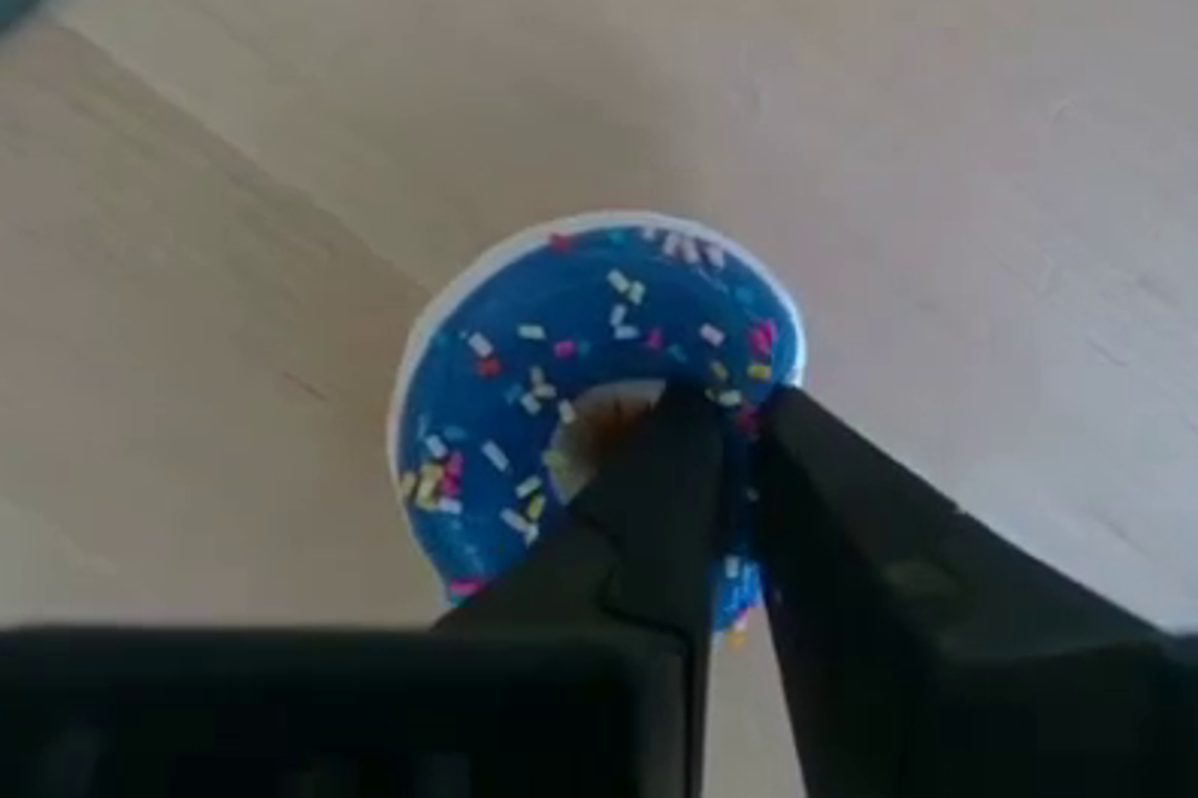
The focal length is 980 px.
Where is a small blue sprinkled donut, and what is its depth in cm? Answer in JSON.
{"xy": [612, 300], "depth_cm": 10.0}
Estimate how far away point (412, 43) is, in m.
0.11
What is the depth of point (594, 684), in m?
0.03
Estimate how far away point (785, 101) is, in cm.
11.8
